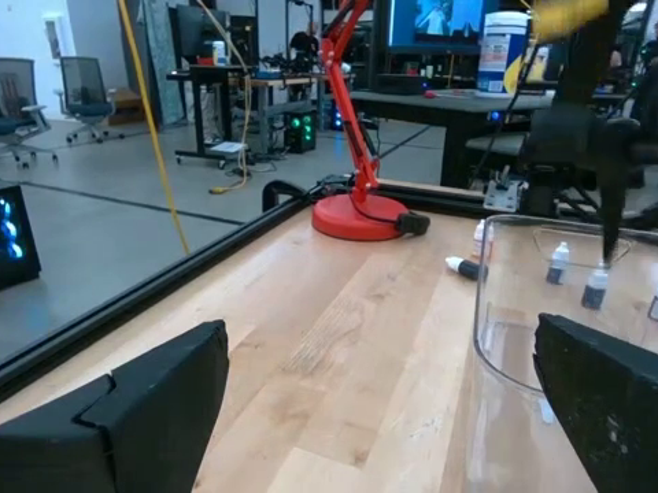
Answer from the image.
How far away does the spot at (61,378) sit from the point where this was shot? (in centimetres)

about 34.5 cm

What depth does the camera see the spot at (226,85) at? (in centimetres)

about 410.5 cm

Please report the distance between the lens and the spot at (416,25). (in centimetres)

about 117.6 cm

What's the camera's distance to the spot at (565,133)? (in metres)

about 0.303 m

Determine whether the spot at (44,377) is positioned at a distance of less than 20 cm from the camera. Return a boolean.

false

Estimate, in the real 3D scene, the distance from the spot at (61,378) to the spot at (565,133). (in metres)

about 0.416 m

